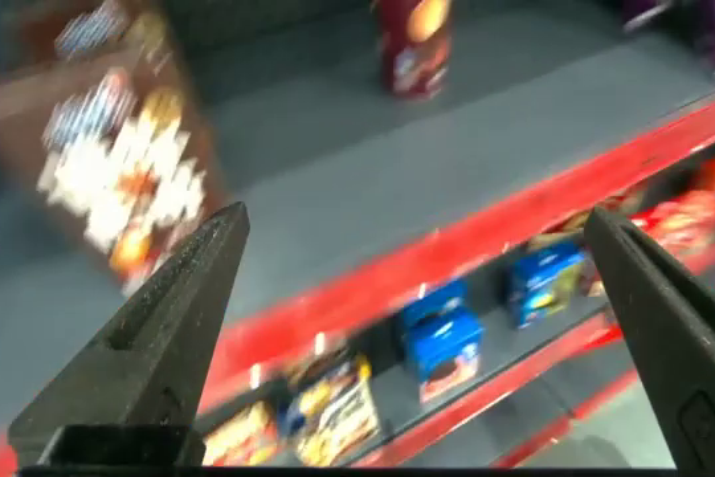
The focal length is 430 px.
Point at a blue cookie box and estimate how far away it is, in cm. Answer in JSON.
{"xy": [536, 269], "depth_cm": 63.0}
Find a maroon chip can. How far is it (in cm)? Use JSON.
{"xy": [419, 66], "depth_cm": 41.8}
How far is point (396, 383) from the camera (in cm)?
64.7
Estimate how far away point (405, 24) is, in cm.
38.9
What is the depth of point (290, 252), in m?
0.316
